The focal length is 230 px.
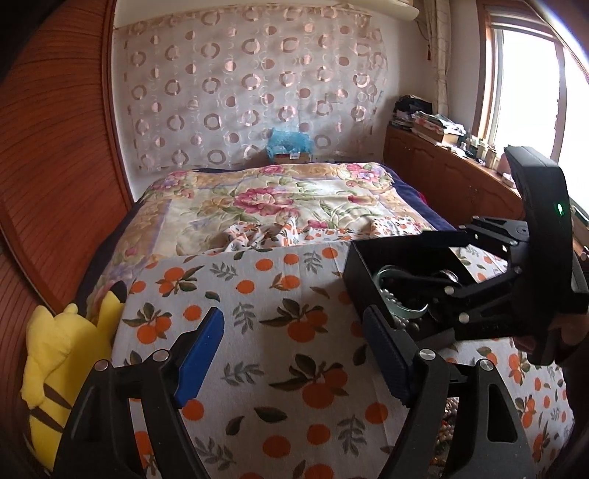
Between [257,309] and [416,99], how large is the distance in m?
2.231

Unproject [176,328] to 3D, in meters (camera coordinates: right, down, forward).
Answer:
(-0.123, 0.081, 0.204)

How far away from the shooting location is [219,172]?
3.969 ft

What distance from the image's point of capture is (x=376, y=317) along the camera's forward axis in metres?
0.103

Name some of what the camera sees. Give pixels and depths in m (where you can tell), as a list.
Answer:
- yellow plush toy [55, 354]
- orange-print cloth [294, 368]: 0.183 m

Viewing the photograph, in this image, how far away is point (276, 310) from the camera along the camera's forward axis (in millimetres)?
232

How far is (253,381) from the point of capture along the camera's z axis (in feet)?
0.562

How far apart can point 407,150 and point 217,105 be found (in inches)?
65.02

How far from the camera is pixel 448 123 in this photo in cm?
121.1

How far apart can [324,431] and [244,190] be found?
3.521ft

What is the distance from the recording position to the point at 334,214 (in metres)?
0.912

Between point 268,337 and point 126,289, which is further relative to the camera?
point 126,289

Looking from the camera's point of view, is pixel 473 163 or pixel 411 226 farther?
pixel 473 163

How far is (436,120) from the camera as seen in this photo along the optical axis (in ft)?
4.079

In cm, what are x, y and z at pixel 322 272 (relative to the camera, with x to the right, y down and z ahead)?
(3.4, 2.6, 27.5)

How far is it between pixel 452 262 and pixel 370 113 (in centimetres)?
204.0

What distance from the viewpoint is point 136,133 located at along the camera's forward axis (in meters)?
1.398

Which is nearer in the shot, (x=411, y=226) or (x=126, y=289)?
(x=126, y=289)
